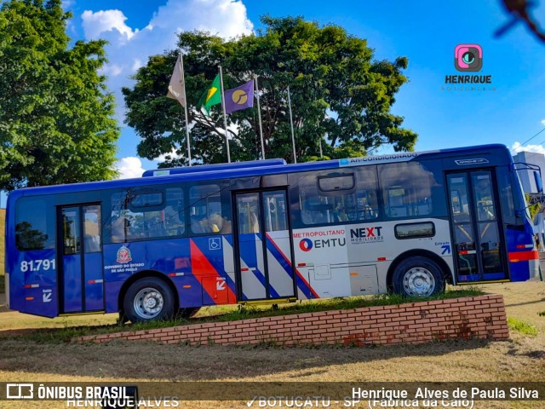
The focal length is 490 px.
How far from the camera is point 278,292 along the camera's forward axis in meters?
9.83

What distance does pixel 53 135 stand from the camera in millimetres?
19125

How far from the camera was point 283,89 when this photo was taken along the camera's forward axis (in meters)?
25.1

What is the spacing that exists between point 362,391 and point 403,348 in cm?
247

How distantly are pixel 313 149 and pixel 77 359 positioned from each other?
18875mm

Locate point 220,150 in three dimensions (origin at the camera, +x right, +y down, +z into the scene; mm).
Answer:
(-2663, -2795, 25500)

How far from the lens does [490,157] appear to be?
975 centimetres

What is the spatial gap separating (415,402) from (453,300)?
326 cm

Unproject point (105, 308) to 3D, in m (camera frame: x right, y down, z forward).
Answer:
(-3.40, 2.12, 10.02)

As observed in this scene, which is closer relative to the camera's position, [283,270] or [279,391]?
[279,391]

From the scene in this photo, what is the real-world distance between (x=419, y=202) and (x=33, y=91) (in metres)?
15.4

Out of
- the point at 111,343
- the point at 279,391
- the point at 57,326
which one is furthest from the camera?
the point at 57,326

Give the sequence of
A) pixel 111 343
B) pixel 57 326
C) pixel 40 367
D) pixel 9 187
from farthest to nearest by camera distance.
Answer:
pixel 9 187 → pixel 57 326 → pixel 111 343 → pixel 40 367

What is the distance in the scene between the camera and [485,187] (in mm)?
9727

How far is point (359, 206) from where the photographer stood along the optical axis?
9.88 m

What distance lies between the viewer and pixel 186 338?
8.89 meters

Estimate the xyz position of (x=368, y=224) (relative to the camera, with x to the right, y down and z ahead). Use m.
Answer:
(1.90, 0.40, 9.78)

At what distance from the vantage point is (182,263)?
32.8ft

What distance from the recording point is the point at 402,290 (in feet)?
31.4

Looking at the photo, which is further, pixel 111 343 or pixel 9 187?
pixel 9 187

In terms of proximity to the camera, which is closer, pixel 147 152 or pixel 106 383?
pixel 106 383

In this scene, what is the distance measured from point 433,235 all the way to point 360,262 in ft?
4.88

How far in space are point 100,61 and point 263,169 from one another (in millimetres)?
16370
